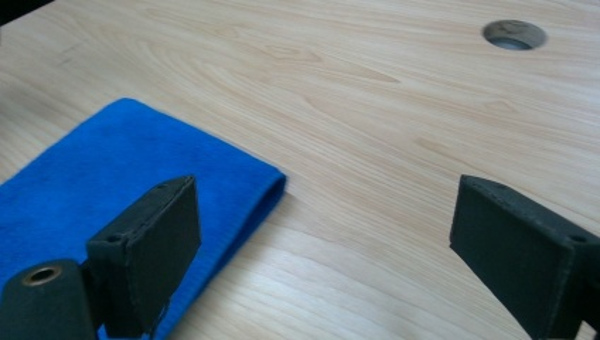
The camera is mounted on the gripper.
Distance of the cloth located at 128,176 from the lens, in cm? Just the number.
18.6
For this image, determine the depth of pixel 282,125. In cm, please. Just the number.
22.9
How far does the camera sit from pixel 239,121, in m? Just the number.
0.237
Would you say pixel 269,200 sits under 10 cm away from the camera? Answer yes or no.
no
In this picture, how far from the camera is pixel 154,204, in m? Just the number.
0.076
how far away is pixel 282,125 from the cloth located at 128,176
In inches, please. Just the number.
4.2
